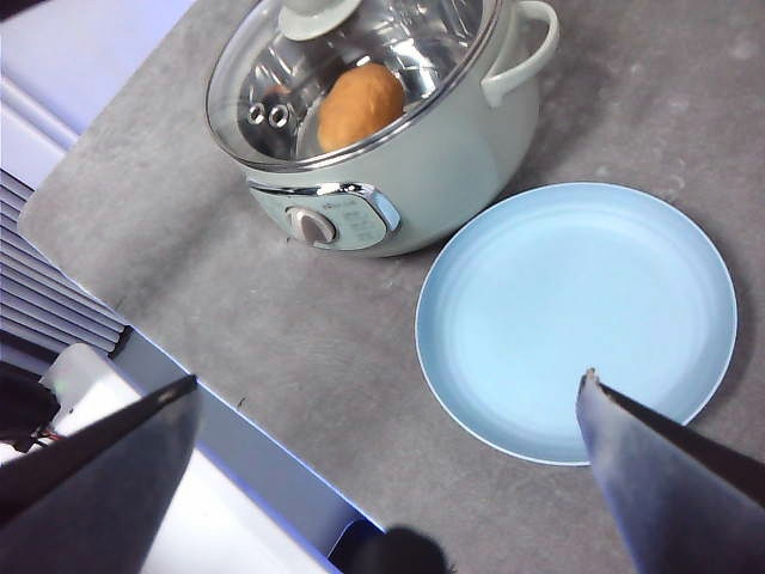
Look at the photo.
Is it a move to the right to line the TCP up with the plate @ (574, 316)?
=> yes
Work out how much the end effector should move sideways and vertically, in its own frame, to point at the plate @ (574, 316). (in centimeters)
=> 12.5 centimeters to the right, then 8.1 centimeters down.
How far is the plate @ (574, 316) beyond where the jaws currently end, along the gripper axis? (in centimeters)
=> Approximately 22.1 centimeters.
